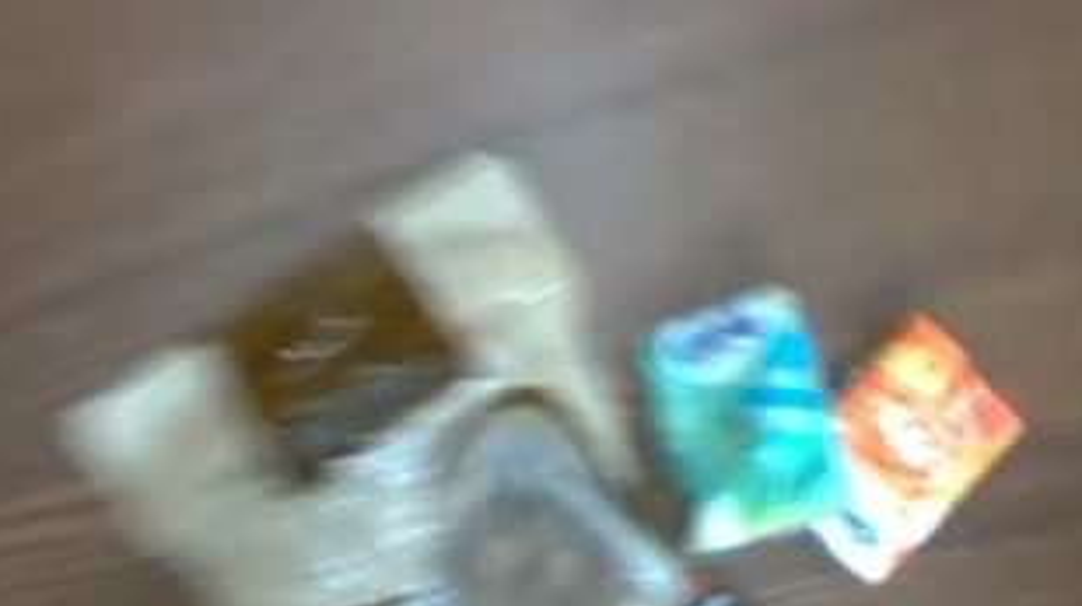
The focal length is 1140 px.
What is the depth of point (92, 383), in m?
0.370
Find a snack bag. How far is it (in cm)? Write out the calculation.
Location: (929, 425)
Opposite edges: (819, 537), (973, 369)
Apparent size = √((973 − 819)² + (537 − 369)²) = 228 px
True size ≈ 7.8 cm
Depth = focal length × true size / apparent size = 1140 × 7.8 / 228 = 39.0 cm
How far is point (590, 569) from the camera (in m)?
0.391
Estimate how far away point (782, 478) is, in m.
0.354
